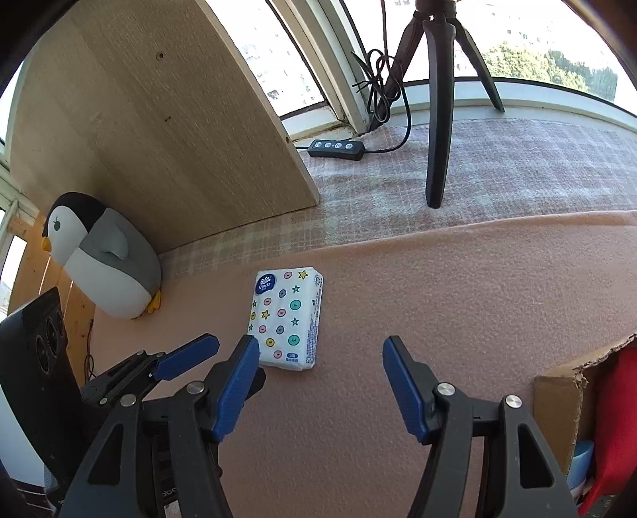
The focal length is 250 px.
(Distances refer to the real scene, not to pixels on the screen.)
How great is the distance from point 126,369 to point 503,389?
0.790 feet

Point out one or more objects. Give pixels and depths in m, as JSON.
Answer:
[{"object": "checked cloth", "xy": [518, 167], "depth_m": 0.163}]

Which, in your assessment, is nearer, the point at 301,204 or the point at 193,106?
the point at 193,106

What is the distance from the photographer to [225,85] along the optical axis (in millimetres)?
131

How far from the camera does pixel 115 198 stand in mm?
229

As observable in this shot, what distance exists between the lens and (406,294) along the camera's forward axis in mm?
172

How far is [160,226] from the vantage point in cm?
27.7

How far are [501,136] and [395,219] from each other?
17.0cm

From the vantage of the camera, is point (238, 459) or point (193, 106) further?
point (238, 459)

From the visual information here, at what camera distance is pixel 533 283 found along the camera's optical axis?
132 millimetres

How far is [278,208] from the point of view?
0.243 m

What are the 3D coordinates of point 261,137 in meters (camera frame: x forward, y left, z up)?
(0.173, 0.048, 0.113)

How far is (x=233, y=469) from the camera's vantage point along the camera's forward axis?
170mm

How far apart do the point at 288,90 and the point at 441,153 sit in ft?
0.726

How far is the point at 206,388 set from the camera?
0.233 feet

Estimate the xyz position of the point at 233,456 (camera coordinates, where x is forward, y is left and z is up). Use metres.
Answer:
(0.176, 0.080, -0.165)

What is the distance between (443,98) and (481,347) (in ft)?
0.576

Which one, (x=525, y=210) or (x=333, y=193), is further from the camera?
(x=333, y=193)
